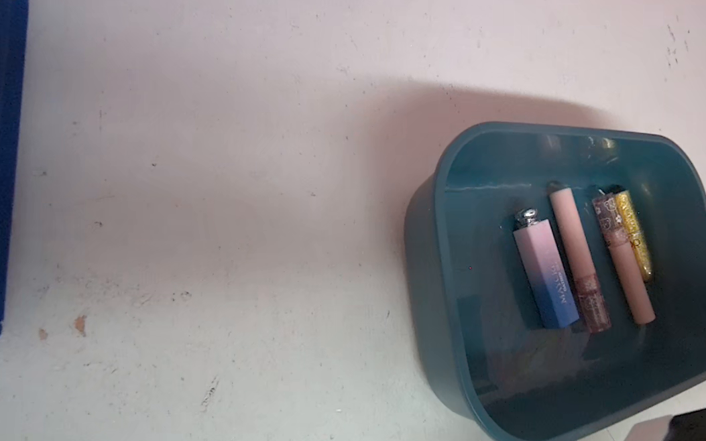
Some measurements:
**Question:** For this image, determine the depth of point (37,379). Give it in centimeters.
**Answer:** Depth: 20.8 cm.

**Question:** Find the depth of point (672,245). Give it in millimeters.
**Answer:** Approximately 317 mm.

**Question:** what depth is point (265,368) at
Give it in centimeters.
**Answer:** 23.4 cm, roughly.

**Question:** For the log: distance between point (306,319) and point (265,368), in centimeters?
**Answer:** About 3.0 cm, straight-line.

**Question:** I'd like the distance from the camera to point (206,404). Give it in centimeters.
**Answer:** I'd estimate 22.3 cm.

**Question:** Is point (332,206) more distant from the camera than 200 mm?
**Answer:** yes

